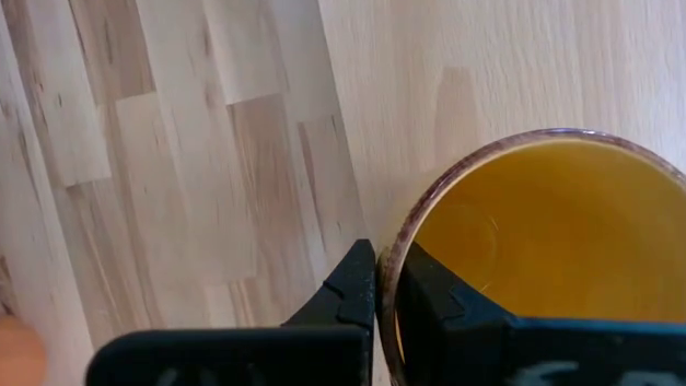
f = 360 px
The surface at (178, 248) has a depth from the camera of 0.25 m.
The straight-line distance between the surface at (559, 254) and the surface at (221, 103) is 0.21 m.
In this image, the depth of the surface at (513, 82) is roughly 0.19 m.
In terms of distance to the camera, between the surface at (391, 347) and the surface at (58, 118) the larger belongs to the surface at (58, 118).
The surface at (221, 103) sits 0.24 m from the camera.
